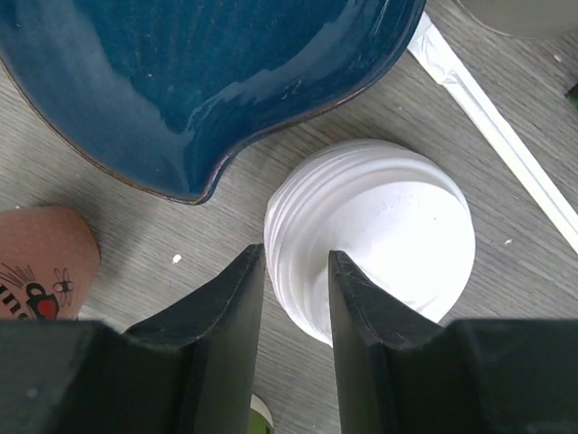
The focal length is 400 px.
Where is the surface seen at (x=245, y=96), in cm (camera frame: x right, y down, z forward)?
(-1.7, -4.7, 15.8)

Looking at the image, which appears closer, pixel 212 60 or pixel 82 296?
pixel 212 60

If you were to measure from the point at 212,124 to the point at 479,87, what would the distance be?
0.12 metres

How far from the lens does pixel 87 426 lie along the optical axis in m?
0.04

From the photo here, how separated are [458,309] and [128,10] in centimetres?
21.3

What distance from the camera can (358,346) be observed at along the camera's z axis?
69 millimetres

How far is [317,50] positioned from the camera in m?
0.15

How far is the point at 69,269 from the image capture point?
16.5cm

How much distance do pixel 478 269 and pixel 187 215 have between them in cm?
15.5

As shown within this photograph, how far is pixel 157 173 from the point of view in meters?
0.16

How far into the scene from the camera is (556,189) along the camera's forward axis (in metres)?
0.20

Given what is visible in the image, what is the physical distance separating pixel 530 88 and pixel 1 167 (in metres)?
0.25

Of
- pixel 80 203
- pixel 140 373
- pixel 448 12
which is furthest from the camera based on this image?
pixel 80 203

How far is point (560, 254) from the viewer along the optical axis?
0.21 m

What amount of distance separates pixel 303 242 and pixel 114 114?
8.9cm

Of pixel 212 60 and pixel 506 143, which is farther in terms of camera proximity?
pixel 506 143

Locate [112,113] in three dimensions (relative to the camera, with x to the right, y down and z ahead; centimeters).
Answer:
(-6.9, -4.0, 15.7)

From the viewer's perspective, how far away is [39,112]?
15.3 cm

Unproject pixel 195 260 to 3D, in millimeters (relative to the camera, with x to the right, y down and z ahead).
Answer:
(-48, 22, 209)

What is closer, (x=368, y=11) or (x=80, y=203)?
(x=368, y=11)

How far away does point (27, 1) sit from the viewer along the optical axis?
0.473ft

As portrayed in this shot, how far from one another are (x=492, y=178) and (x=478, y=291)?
0.06m

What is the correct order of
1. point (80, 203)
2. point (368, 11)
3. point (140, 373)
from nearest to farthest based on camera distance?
point (140, 373) → point (368, 11) → point (80, 203)
